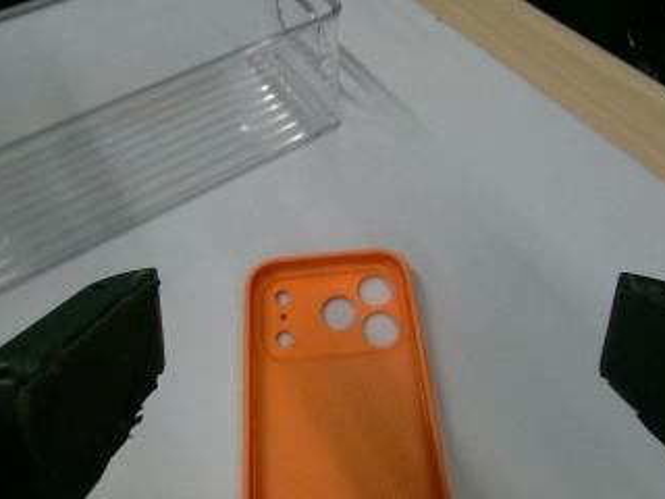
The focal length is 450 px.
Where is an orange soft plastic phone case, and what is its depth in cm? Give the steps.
Position in the image: (341, 421)
Endpoints: (246, 374), (427, 374)
Span in the image = 427 - 246 = 181 px
Real span ≈ 7.8 cm
Depth = focal length · real span / span in the image = 450 · 7.8 / 181 = 19.4 cm
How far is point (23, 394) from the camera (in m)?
0.055
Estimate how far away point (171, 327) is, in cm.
21.5
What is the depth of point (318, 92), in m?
0.281
